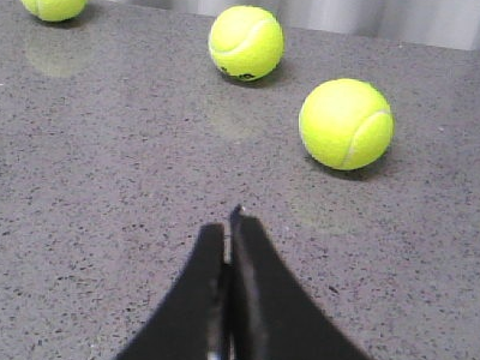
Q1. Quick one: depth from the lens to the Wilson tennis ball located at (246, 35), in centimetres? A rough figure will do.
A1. 50cm.

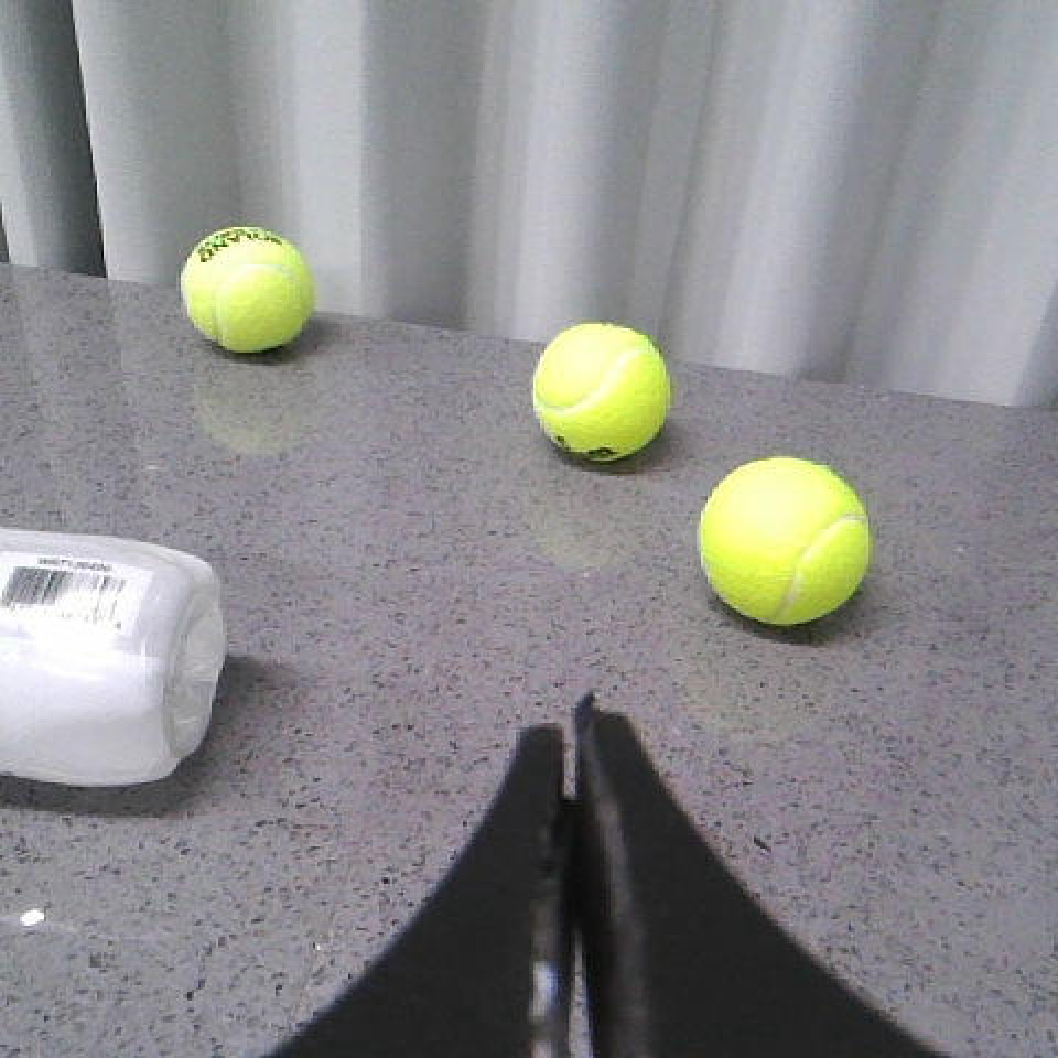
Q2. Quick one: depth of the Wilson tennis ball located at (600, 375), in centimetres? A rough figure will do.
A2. 50cm.

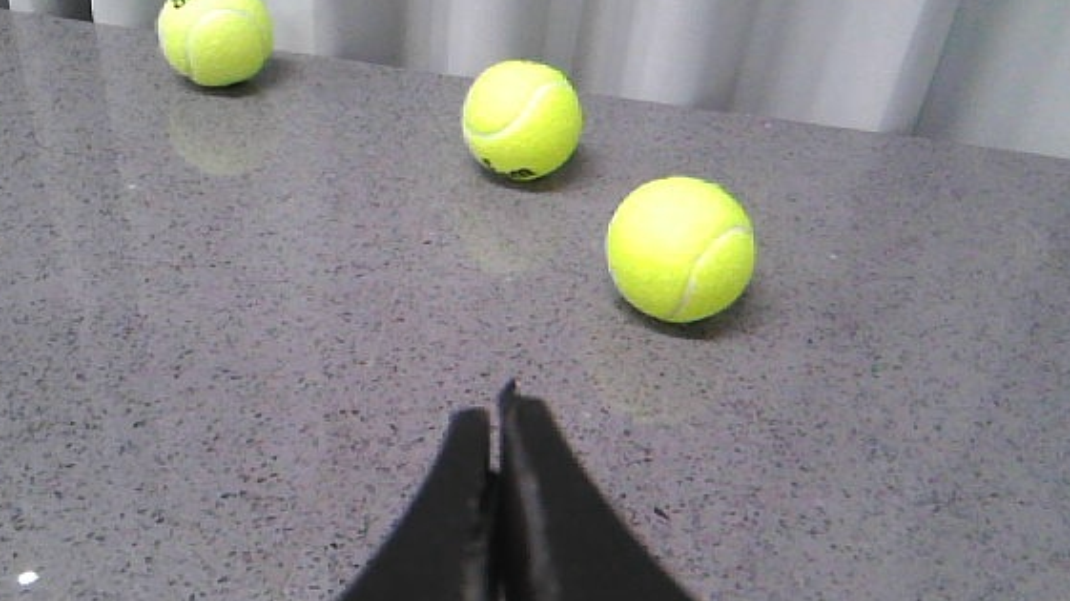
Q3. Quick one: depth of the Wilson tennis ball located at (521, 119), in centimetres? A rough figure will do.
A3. 50cm.

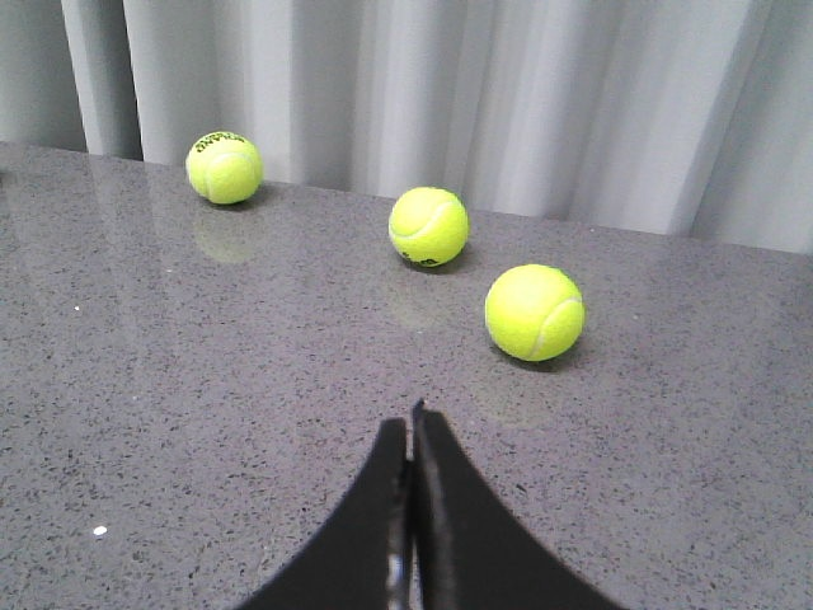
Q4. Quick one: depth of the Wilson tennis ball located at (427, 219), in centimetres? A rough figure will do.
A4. 50cm.

